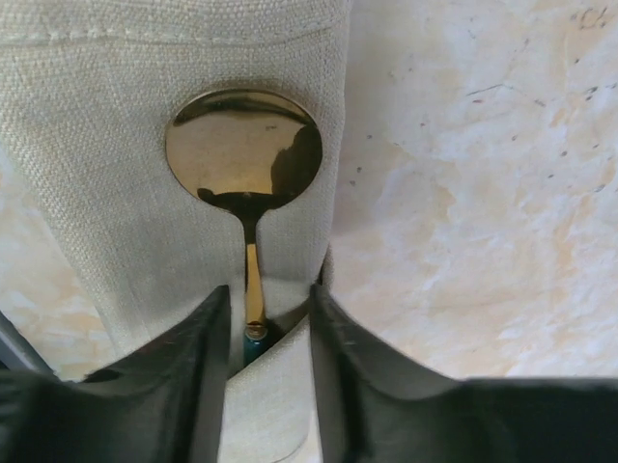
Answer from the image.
The estimated depth of pixel [293, 379] from the camera is 18 centimeters.
The z-distance from the camera to pixel [436, 107] is 14 centimeters.
The distance between the camera and pixel [420, 172] comes out to 15 centimeters.
The z-distance from the camera to pixel [481, 311] is 23 centimeters.
From the viewpoint, pixel [470, 313] is farther than pixel [76, 205] by approximately 12 centimeters.
The camera sees pixel [279, 122] at a depth of 10 centimeters.
From pixel [420, 172] to pixel [481, 311] it is 11 centimeters.
